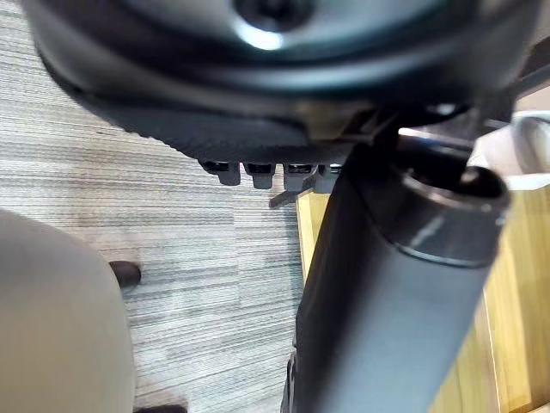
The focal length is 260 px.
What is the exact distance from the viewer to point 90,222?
46.6cm

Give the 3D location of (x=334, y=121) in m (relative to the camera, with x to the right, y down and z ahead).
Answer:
(0.009, -0.018, 0.048)

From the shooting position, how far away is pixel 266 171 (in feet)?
0.332

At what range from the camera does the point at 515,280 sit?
286mm

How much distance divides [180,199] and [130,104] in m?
0.537

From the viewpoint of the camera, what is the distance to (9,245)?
0.453ft

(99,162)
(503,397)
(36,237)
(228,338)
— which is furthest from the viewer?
(228,338)

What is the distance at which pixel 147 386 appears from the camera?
0.479 meters

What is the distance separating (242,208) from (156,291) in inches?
9.81

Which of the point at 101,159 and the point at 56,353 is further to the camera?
the point at 101,159

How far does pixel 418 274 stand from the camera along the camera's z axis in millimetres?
39

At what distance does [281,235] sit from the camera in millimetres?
649

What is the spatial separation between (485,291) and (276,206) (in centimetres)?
45.4

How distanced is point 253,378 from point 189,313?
0.212 metres

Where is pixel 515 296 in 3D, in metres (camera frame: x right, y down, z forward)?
(0.257, 0.085, 0.282)

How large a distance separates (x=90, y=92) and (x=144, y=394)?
0.600 metres

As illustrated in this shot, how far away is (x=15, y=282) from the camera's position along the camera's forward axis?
0.419ft

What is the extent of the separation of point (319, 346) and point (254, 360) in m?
0.610

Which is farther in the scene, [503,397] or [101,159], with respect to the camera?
[101,159]

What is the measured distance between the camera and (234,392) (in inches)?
21.75

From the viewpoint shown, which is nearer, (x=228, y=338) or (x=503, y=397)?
(x=503, y=397)

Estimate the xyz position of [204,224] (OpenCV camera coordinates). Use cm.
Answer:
(-18.0, 1.1, 56.2)

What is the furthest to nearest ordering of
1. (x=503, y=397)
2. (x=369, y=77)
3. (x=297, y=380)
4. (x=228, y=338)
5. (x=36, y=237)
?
(x=228, y=338)
(x=503, y=397)
(x=36, y=237)
(x=297, y=380)
(x=369, y=77)
